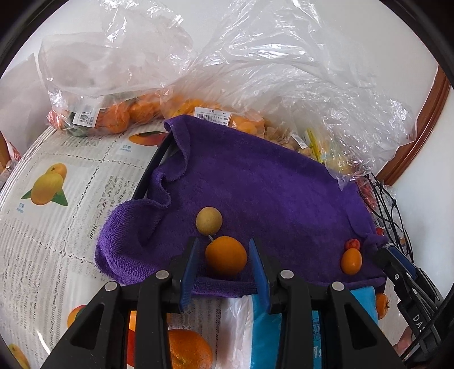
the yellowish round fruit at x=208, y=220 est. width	2.3 centimeters.
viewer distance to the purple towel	22.3 centimeters.
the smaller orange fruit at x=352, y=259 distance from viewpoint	16.7 centimeters.
